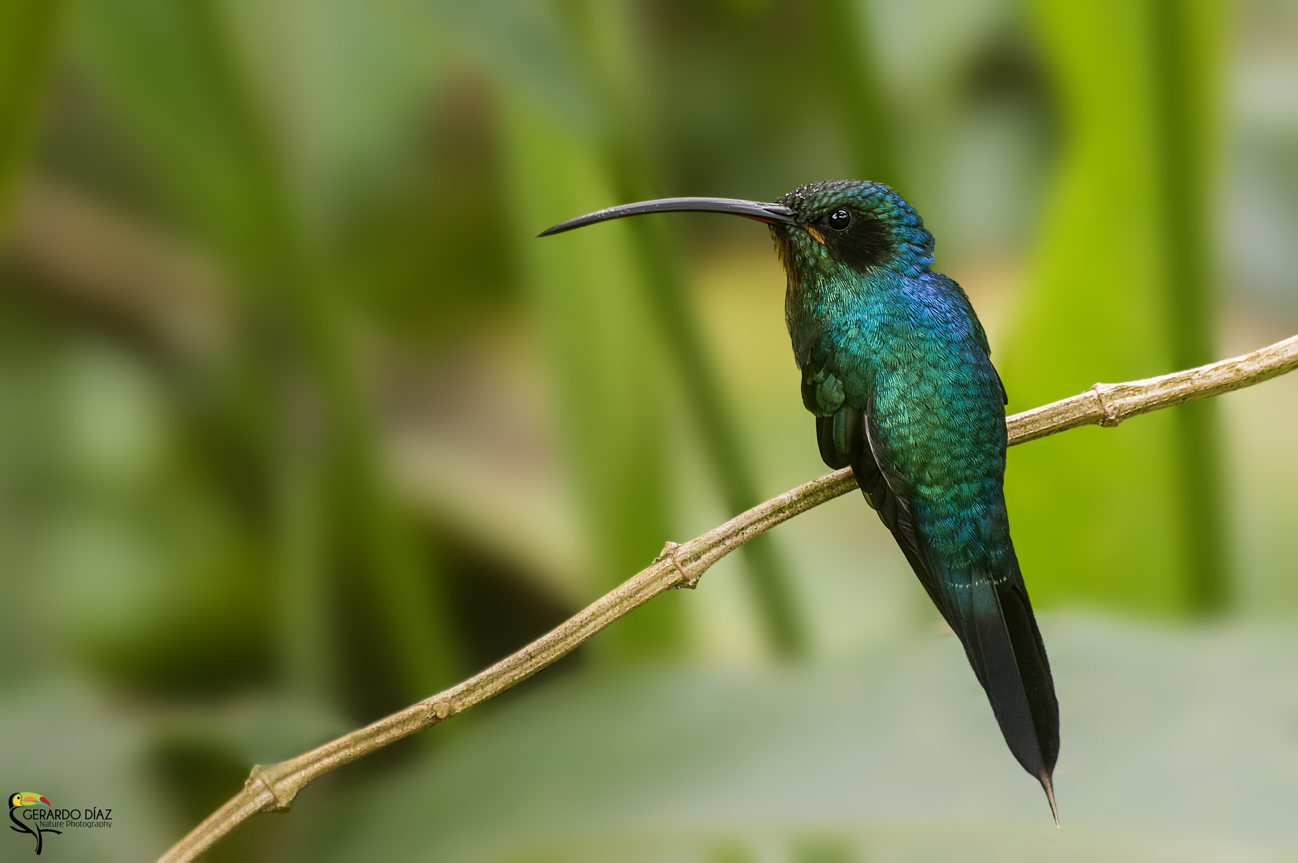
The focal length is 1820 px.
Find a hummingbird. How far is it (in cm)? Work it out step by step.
Location: (909, 419)
Endpoints: (800, 185), (1054, 819)
Size in pixels = √((1054 - 800)² + (819 - 185)²) = 683 px
Physical size ≈ 10.9 cm
Distance from the camera = focal length × physical size / size in pixels = 1820 × 10.9 / 683 = 29.0 cm
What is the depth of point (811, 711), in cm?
34.3
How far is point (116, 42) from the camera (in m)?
0.401
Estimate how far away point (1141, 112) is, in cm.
34.3
